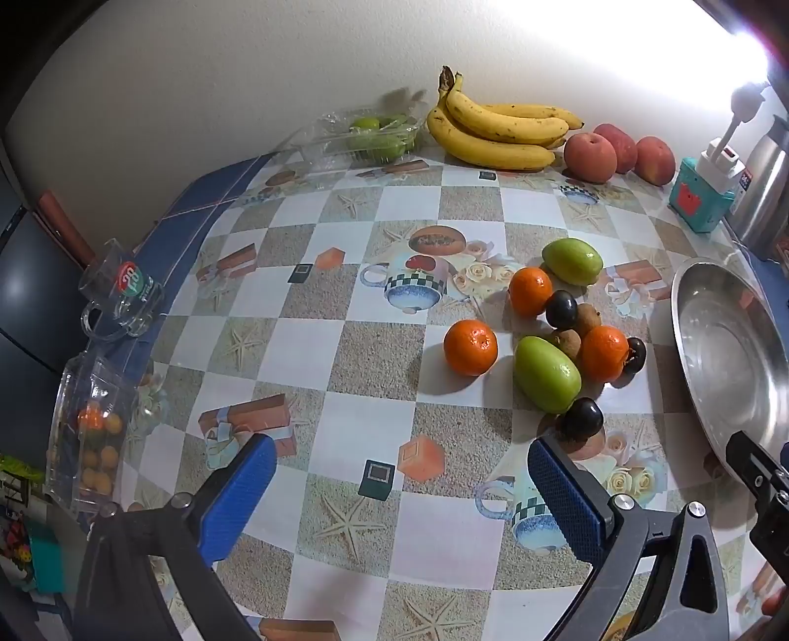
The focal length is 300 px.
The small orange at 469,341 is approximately 3.6 centimetres in width.
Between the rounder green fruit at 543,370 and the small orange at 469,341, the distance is 5.1 centimetres.
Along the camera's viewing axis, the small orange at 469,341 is 19.1 centimetres out.
